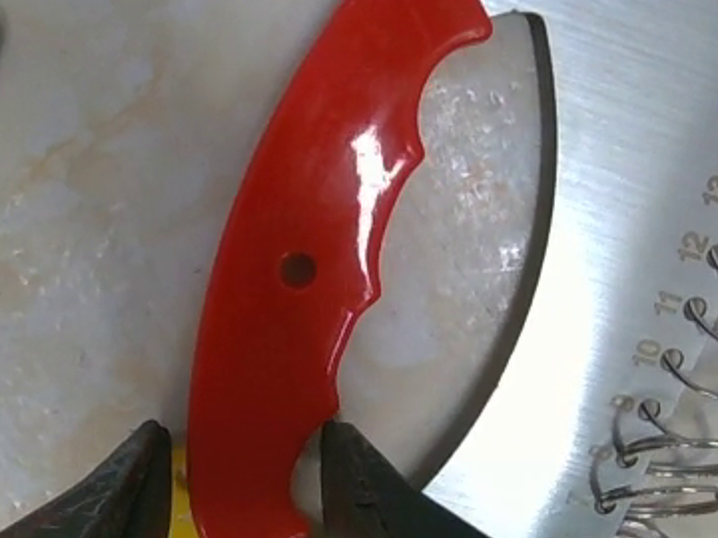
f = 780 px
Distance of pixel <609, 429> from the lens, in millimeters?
156 mm or so.
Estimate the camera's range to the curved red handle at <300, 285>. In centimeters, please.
Estimated at 13.9 cm.
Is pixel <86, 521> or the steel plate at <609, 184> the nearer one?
The closer one is pixel <86, 521>.
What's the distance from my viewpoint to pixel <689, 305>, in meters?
Around 0.153 m.
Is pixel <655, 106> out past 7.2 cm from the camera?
yep
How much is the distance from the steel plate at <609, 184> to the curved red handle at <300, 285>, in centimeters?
Around 5.8 cm, point to point.
